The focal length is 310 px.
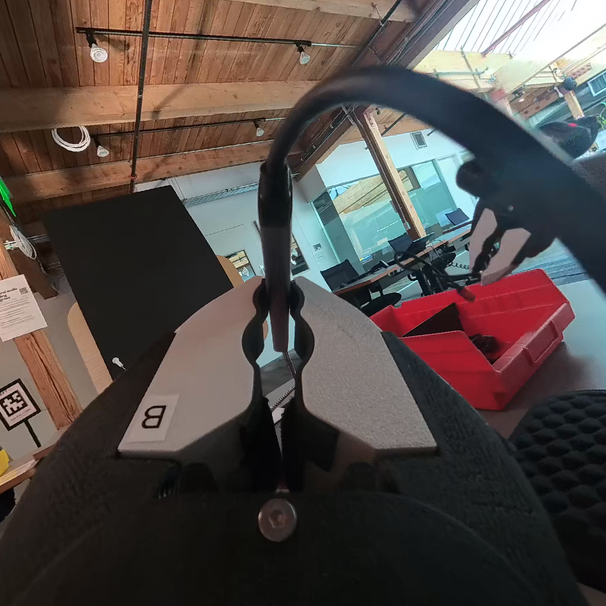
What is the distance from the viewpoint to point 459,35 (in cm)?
453.6

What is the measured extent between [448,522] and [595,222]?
0.171 ft

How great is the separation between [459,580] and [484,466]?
2.3cm

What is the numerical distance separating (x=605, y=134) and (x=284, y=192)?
6.596 meters

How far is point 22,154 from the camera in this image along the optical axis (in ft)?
10.286

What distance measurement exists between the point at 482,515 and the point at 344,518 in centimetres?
2.4

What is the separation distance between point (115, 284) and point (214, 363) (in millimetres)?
624

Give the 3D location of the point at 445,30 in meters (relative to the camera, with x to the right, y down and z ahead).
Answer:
(1.593, -3.119, 3.743)

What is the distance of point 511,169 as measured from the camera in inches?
2.13

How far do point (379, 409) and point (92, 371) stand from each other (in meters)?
0.601

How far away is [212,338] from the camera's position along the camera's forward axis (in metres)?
0.090

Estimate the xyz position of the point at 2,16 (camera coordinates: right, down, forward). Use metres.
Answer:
(-2.065, -1.956, 1.993)

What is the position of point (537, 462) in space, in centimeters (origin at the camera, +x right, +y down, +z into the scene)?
(17.5, 12.1, 25.2)

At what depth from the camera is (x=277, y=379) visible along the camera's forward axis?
12.918 ft

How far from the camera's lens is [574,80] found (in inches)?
201.72

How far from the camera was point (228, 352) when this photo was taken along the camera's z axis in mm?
86

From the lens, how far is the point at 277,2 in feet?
8.704

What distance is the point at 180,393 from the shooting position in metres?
0.073
